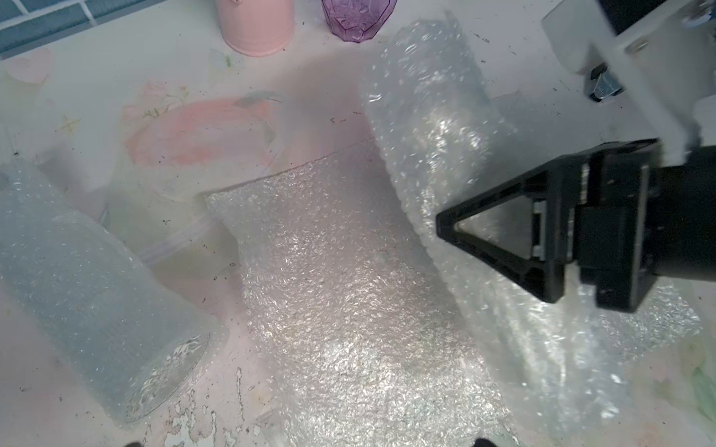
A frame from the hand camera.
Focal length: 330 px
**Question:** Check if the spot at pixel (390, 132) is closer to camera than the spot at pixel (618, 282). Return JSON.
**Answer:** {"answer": false}

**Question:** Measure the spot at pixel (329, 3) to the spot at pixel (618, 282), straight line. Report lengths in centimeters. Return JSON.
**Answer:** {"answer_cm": 38.4}

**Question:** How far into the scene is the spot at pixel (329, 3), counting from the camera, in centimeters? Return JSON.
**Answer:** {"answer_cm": 40.4}

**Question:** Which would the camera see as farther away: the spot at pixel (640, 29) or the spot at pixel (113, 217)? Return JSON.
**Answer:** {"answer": "spot at pixel (113, 217)"}

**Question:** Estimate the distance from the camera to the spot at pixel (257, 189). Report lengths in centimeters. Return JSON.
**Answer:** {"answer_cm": 34.7}

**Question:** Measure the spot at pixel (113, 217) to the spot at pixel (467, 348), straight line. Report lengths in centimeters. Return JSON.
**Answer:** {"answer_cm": 37.6}

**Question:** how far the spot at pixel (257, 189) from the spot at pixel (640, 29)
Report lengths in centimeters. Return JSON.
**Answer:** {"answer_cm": 29.0}

